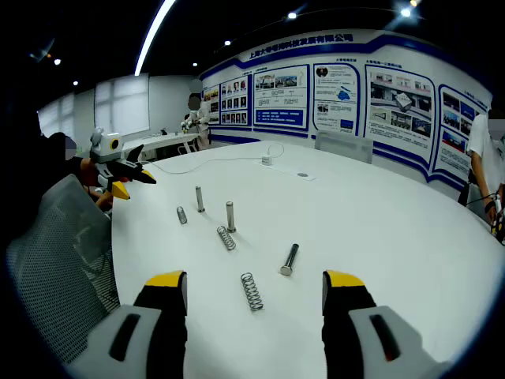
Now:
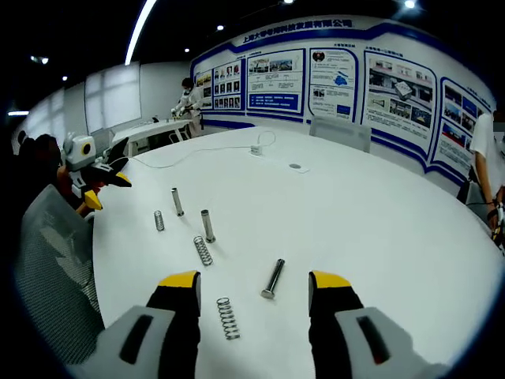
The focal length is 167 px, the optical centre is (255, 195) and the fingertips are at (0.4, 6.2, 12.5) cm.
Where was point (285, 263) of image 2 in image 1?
[299, 248]
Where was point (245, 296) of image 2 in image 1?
[266, 273]
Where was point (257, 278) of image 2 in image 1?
[275, 260]
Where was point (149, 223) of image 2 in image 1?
[171, 217]
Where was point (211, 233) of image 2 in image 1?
[233, 224]
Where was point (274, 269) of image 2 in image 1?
[290, 251]
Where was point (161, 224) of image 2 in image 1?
[184, 218]
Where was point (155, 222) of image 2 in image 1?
[178, 216]
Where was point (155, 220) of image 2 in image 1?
[177, 215]
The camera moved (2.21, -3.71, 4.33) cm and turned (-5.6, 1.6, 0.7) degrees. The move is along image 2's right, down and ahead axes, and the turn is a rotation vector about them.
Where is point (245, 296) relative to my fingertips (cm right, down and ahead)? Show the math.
Same point in image 1: (266, 273)
Lens distortion: too large to triangulate
Estimated depth ≈ 17.7 cm
Right of the camera ≈ -1.2 cm
Down from the camera ≈ 12.4 cm
Offset = (right, down, depth) − fingertips = (-1.2, 12.4, 17.7) − (0.4, 6.2, 12.5) = (-1.6, 6.2, 5.2) cm
Between the fingers? no
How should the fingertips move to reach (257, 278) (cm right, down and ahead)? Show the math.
Same point in image 1: (275, 260)
Lens distortion: too large to triangulate
Estimated depth ≈ 20.1 cm
Right of the camera ≈ 0.3 cm
Down from the camera ≈ 11.0 cm
Offset = (right, down, depth) − fingertips = (0.3, 11.0, 20.1) − (0.4, 6.2, 12.5) = (-0.1, 4.8, 7.6) cm
Between the fingers? no
